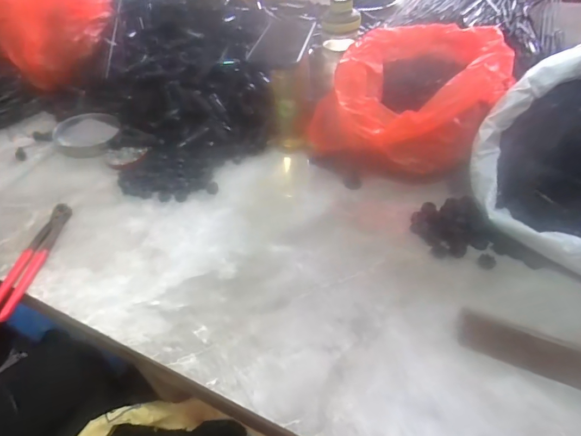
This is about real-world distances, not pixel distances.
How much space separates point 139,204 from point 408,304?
433 mm

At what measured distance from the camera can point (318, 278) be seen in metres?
0.53

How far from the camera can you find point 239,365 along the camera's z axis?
17.63 inches

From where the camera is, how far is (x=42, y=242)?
23.11 inches

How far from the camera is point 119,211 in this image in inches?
25.08

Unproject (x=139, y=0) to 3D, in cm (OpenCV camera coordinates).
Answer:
(-37.5, -53.9, 98.5)

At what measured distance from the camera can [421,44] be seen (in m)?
0.75

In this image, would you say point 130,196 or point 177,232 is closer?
point 177,232

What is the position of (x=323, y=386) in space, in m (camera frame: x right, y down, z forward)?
(0.033, 0.176, 0.427)

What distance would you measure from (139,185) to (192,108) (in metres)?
0.19

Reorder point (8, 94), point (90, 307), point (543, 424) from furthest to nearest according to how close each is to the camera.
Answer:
1. point (8, 94)
2. point (90, 307)
3. point (543, 424)

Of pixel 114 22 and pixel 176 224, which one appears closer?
pixel 176 224

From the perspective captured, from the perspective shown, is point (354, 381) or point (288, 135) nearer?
point (354, 381)

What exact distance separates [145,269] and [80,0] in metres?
0.73

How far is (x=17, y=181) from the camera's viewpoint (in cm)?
71.8

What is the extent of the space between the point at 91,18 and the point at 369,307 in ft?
2.92

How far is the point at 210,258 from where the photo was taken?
1.845 ft

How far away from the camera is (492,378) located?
428 mm

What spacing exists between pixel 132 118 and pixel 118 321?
1.452 feet

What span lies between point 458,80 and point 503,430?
42.3 cm

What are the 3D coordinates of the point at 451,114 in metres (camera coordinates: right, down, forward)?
(0.228, -0.146, 0.593)

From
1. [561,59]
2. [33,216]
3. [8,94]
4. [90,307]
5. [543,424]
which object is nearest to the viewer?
[543,424]

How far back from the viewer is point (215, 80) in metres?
0.78
